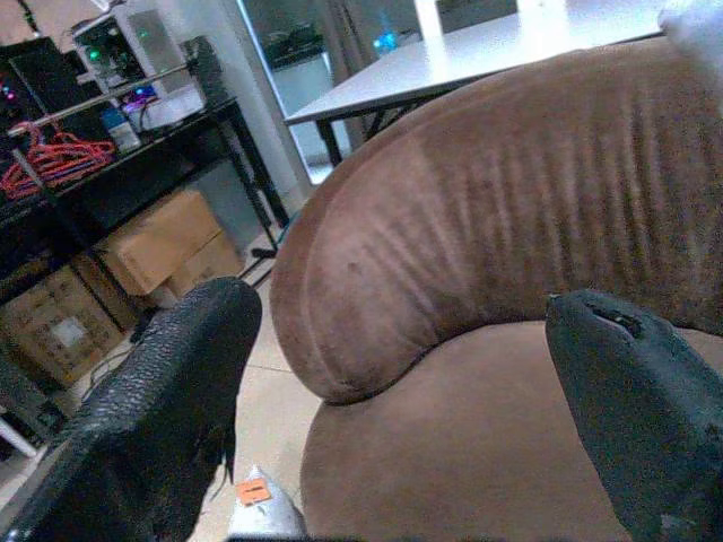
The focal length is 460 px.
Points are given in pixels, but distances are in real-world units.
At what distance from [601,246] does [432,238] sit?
0.241m

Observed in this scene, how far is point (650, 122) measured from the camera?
597 millimetres

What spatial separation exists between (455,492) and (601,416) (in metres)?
0.507

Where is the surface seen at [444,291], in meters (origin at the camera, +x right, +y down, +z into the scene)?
(0.128, 0.032, 0.745)

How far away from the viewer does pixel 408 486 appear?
0.558 meters

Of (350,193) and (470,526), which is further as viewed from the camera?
(350,193)

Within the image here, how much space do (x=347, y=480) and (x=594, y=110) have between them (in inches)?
23.79

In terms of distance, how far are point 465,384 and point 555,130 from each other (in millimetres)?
388

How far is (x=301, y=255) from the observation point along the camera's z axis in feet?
2.252

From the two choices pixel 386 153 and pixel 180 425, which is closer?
pixel 180 425

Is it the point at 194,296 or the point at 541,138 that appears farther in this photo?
the point at 541,138

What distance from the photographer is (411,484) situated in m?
0.558

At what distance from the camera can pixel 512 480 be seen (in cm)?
51.6

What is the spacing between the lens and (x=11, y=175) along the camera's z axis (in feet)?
4.486

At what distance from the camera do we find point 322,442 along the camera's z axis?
2.269 feet

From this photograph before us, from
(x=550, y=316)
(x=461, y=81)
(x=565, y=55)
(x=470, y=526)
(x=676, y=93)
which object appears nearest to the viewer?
(x=550, y=316)

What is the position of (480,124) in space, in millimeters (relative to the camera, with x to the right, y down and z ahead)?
(175, -223, 694)

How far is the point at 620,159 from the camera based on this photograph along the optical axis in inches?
24.39

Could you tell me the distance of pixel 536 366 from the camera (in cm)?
65.9

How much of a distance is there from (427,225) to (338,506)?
41.5 centimetres

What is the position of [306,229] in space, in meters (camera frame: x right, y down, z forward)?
(-0.089, -0.065, 0.705)

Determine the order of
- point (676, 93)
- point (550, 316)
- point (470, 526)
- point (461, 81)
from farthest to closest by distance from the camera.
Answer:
point (461, 81)
point (676, 93)
point (470, 526)
point (550, 316)

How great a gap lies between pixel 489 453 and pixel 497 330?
25.4 centimetres
